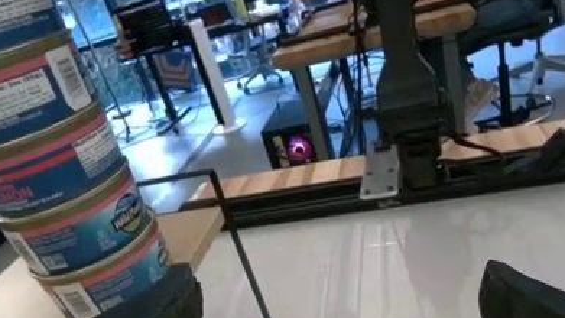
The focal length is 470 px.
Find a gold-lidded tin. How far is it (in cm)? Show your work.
Position in the image: (93, 289)
Edge pixels: (60, 299), (164, 239)
Apparent span = √((164 - 60)² + (299 - 239)²) = 120 px
True span ≈ 7.2 cm
Depth = focal length · true span / apparent span = 470 · 7.2 / 120 = 28.2 cm
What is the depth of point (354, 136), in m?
2.634
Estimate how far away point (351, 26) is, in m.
1.810
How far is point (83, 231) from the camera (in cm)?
27.0
